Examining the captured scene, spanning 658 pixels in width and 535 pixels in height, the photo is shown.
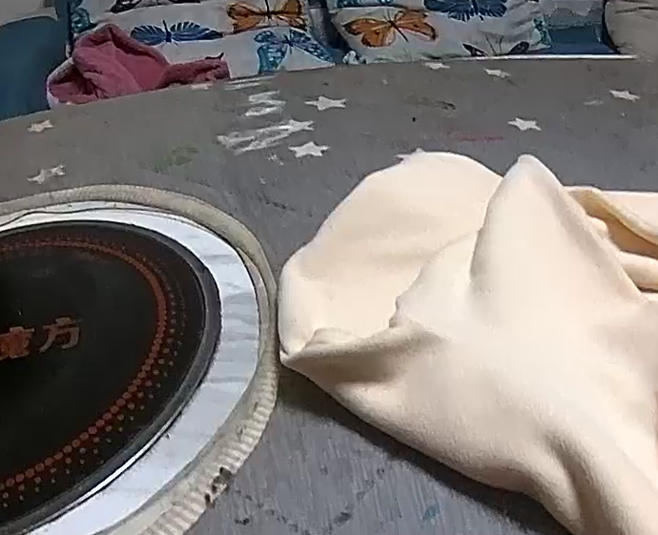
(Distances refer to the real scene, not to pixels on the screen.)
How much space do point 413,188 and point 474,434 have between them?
0.141 meters

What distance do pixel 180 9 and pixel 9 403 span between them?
1.546 m

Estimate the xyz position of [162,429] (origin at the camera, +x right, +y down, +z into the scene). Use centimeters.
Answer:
(-5.9, 5.6, 24.1)

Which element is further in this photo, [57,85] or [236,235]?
[57,85]

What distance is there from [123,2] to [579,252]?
5.272ft

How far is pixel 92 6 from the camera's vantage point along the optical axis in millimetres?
1615

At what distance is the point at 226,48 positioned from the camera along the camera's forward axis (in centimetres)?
155.5

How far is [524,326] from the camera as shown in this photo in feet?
0.846

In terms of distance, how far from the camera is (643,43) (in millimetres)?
1855

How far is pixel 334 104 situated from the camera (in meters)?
0.504

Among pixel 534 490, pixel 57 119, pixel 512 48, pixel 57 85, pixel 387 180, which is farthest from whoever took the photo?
pixel 512 48

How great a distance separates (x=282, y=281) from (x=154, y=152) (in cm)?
20.5

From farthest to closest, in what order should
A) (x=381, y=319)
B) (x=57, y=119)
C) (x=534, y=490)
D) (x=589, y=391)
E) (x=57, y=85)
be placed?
(x=57, y=85) → (x=57, y=119) → (x=381, y=319) → (x=589, y=391) → (x=534, y=490)

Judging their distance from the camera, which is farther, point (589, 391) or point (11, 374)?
point (11, 374)

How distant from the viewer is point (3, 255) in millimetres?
357

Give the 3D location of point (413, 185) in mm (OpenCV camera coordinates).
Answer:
(38, -38, 325)

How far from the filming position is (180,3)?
1633 millimetres

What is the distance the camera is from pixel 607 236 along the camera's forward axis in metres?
0.314

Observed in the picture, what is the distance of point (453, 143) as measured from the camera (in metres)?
0.435

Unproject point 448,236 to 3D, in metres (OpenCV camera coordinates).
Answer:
(0.053, -0.014, 0.316)

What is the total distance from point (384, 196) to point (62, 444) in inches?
6.90
